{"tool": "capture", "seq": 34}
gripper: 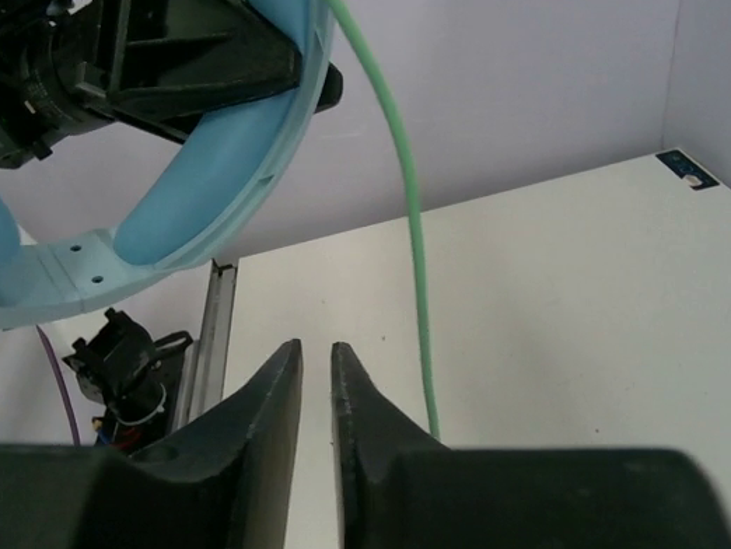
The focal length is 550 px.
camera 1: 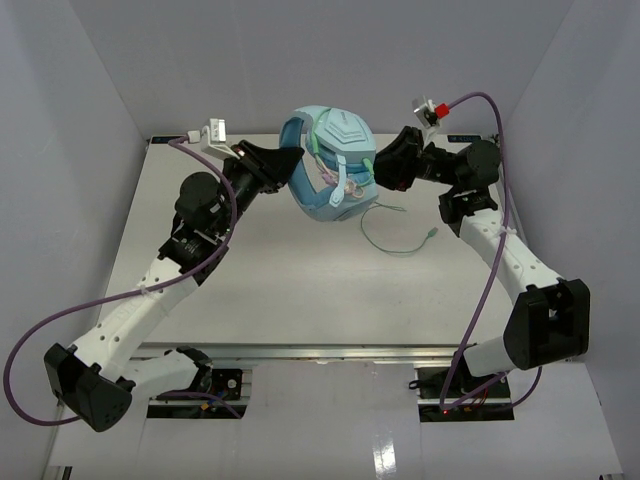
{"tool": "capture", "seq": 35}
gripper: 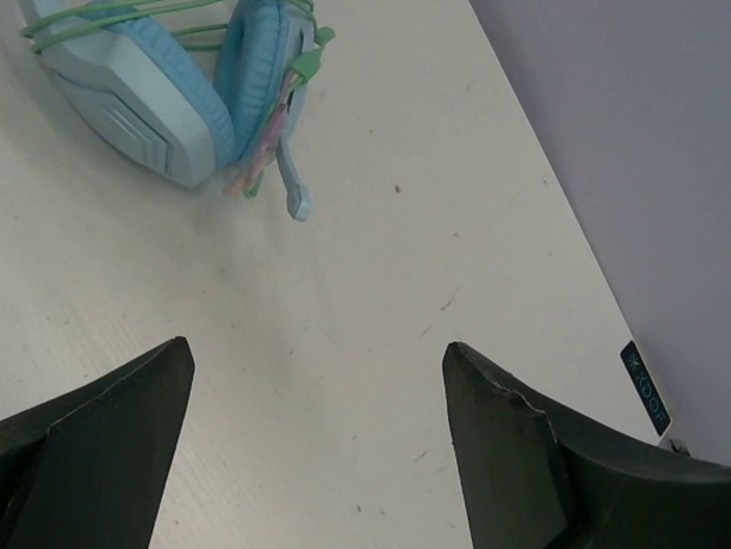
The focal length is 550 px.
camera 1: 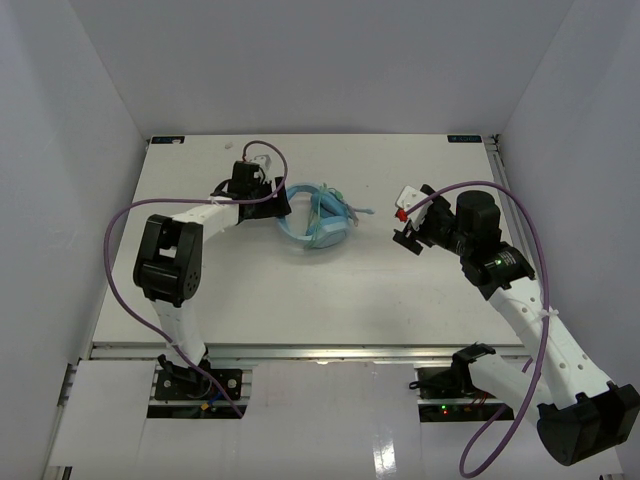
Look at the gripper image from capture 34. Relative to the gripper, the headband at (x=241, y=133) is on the left.
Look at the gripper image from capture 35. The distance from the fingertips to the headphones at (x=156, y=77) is 222mm.
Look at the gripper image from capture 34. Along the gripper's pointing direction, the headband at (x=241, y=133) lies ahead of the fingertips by 95mm.
